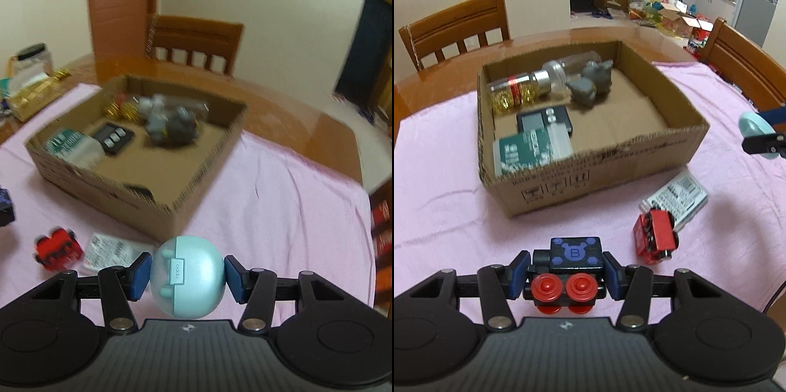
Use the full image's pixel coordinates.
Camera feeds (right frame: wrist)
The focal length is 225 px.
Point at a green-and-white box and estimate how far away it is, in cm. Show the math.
Location: (532, 151)
Opposite edges: (493, 159), (569, 139)
Size in the image = sqrt((569 - 493)^2 + (159 - 139)^2) = 79 px
True size: about 8.1 cm
Depth = focal length * true size / size in the image = 225 * 8.1 / 79 = 23.1 cm
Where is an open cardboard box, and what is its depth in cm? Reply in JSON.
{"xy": [598, 187], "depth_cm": 25.2}
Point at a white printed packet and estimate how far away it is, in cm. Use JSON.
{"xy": [680, 196], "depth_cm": 24.6}
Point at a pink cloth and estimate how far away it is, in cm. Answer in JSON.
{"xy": [442, 211], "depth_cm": 25.8}
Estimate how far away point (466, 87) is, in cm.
38.0
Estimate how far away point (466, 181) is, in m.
0.275
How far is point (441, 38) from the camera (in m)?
0.533
